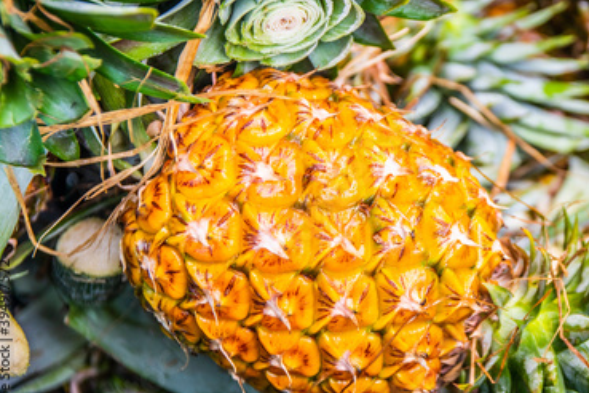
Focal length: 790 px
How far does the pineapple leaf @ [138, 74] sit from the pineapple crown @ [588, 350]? 21.5 cm
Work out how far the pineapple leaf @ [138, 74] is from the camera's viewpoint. 30.1 cm
